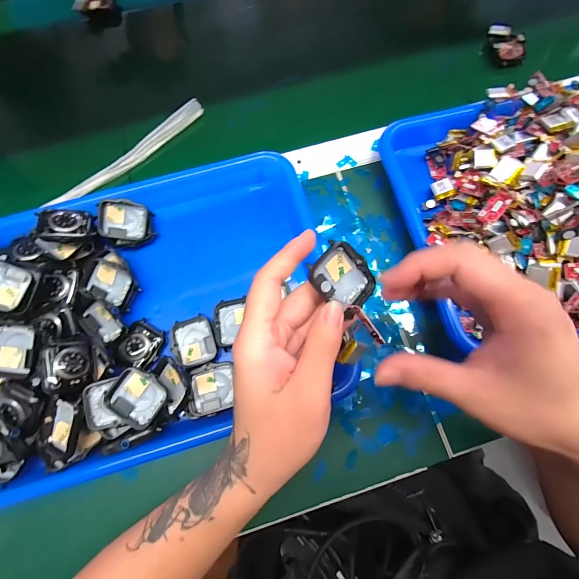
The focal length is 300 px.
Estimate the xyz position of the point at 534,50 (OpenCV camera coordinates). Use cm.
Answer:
(80.9, -79.0, 99.6)

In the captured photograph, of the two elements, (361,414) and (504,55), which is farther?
(504,55)

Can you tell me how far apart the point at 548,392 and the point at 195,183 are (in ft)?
1.031

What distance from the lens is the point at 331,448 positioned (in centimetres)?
26.2

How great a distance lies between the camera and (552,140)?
27.6 cm

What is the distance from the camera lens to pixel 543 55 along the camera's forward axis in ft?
3.224

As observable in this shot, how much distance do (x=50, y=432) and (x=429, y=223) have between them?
0.384 meters

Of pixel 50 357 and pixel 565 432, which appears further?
pixel 50 357

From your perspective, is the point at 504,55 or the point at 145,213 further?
the point at 504,55

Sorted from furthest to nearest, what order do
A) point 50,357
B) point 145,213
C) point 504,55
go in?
point 504,55, point 145,213, point 50,357

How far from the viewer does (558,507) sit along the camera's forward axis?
0.237 metres

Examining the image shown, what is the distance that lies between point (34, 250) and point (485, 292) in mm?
370

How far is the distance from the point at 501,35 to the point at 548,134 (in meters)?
0.201

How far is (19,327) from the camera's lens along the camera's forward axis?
0.790 ft

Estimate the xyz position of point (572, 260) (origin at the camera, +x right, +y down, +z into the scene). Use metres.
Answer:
(0.240, -0.024, 0.256)

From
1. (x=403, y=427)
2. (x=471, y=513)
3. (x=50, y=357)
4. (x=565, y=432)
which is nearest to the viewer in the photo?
(x=565, y=432)

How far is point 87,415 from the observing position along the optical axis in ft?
0.779

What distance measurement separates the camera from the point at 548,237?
0.256 m

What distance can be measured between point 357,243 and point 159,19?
910 mm

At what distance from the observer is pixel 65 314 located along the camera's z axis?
262 mm

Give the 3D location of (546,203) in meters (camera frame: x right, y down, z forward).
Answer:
(0.228, -0.076, 0.269)

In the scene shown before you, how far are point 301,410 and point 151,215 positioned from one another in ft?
0.808

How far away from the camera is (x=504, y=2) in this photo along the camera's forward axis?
99.7 centimetres
